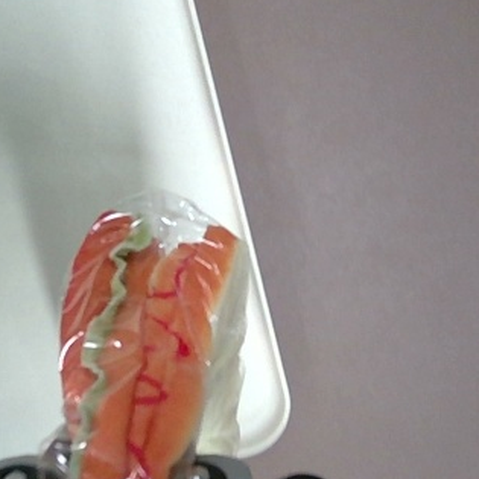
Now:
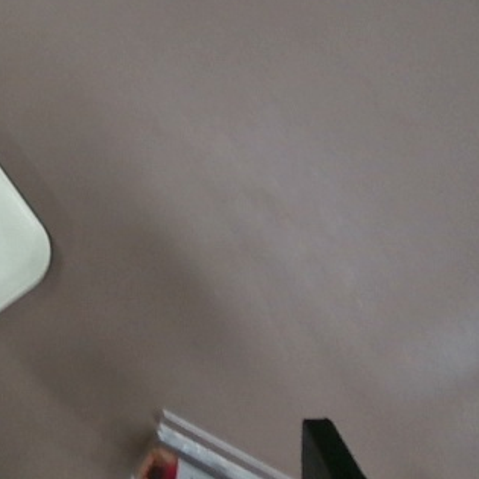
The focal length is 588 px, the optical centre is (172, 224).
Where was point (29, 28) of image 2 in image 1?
[371, 140]
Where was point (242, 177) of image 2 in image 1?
out of view
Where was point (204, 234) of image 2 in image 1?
[463, 461]
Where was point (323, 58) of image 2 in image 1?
out of view
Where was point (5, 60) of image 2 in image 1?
[323, 167]
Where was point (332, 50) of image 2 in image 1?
out of view
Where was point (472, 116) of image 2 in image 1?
out of view
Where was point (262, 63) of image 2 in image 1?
out of view
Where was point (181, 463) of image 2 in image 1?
out of view
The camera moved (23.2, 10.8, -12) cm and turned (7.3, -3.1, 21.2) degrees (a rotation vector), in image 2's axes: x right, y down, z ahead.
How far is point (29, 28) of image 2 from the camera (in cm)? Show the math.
Match in image 1: (371, 140)
Lens distortion: small
Corrected for the turn = (371, 140) rotated by (-7.3, 3.1, -21.2) degrees = (372, 141)
Shift in x = 372 − 29 = 343 px
Pixels from centre = 372 − 172 = 200 px
Depth = (focal length × move right − pixels from centre × move ahead) / shift = (588 × 23.2 − 200 × (-12)) / 343 = (13641.6 − (-2400)) / 343 = 16041.6 / 343 = 46.8 cm
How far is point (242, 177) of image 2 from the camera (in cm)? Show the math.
Match in image 1: out of view, so can't triangulate
Depth by eye ≈ 46.2 cm
